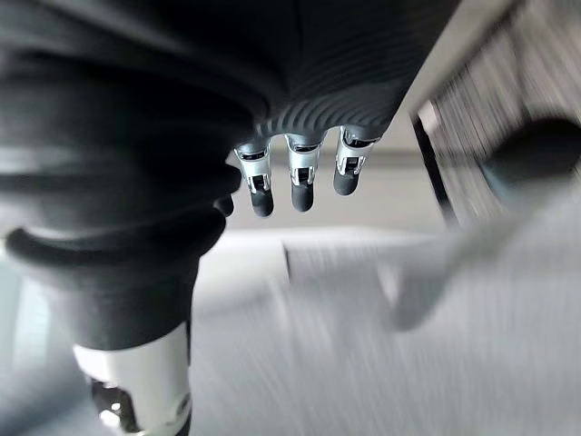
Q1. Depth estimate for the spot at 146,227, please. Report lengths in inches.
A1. 2.2 in

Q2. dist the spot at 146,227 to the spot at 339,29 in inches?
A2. 2.3 in

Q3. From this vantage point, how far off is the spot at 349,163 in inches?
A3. 6.9 in

